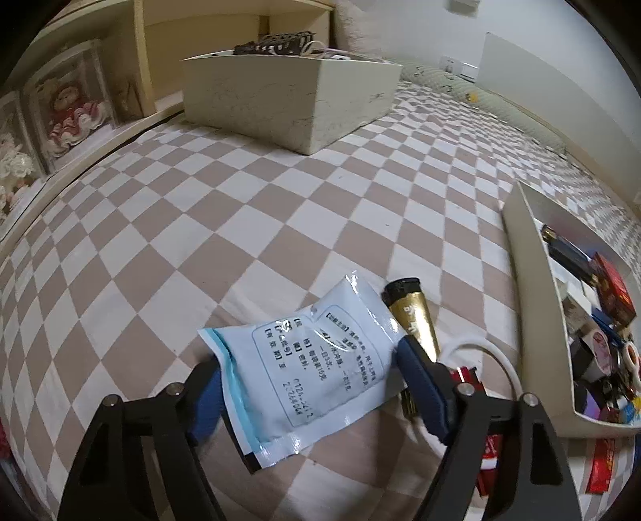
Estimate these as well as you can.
Question: How far into the scene is the cream box located at x=297, y=100, counting from the camera?
Answer: Roughly 21.0 centimetres

Question: What's the camera depth reading for the white tray located at x=529, y=281?
Answer: Roughly 14.5 centimetres

Question: distance from camera to point x=359, y=186?
Answer: Roughly 22.0 centimetres

Question: i need the depth for point x=407, y=158
Answer: Roughly 28.1 centimetres

Question: Which one is closer to the lens, the pale blue sachet located at x=305, y=353 or the gold tube located at x=413, y=317, in this image?
Answer: The pale blue sachet

Question: Where along the depth axis is point x=282, y=358, counting from the camera?
Answer: Roughly 9.4 centimetres

Question: camera to point x=468, y=328 distance pls
Answer: Roughly 13.5 centimetres

Question: Tell me the distance from the camera to point x=198, y=202.
Answer: Roughly 17.7 centimetres

